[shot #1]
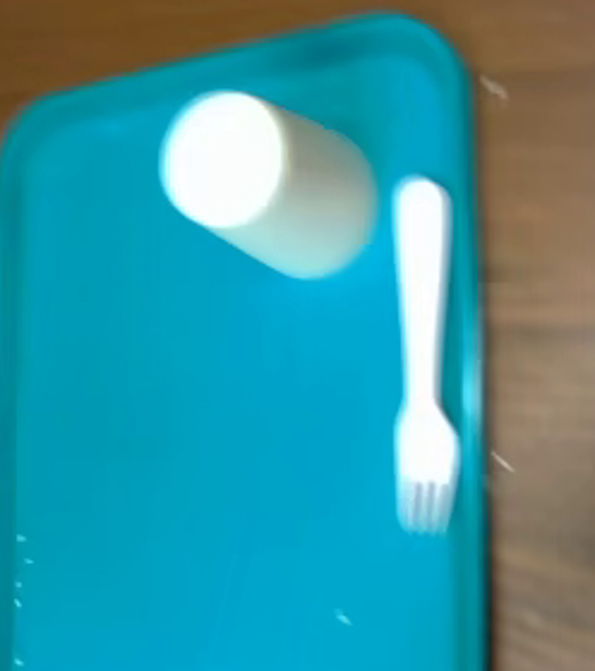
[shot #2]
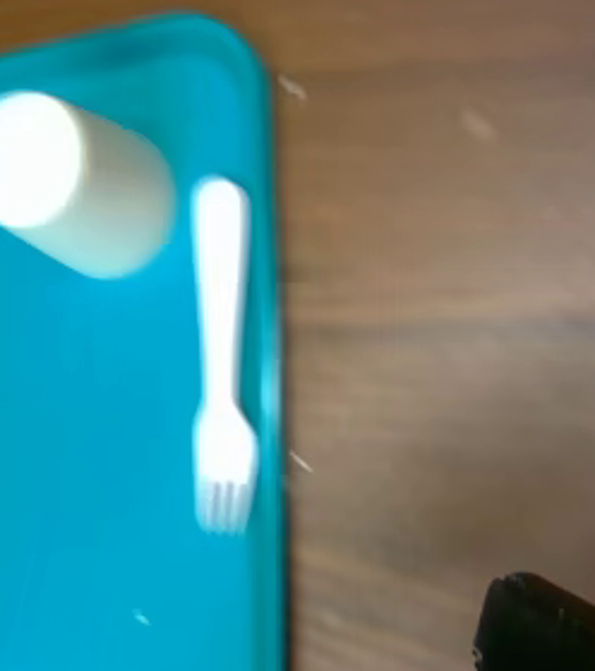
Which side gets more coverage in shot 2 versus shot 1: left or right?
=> Right
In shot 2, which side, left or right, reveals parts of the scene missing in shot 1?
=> Right
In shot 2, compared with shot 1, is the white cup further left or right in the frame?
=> Left
